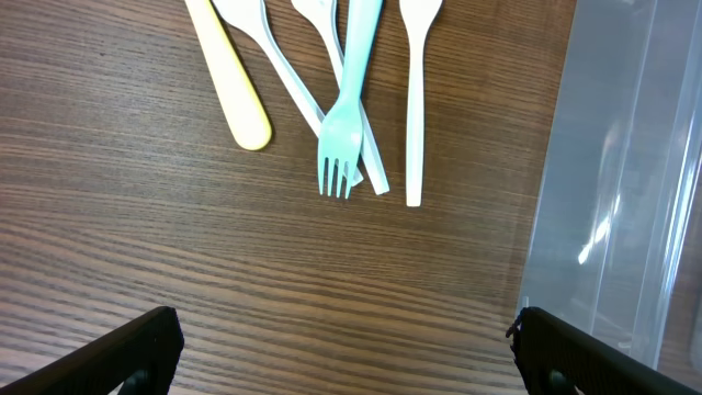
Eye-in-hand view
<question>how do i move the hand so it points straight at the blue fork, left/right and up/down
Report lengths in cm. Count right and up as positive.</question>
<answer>-0.4, 1.9</answer>
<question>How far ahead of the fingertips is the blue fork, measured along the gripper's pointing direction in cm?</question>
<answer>13.5</answer>
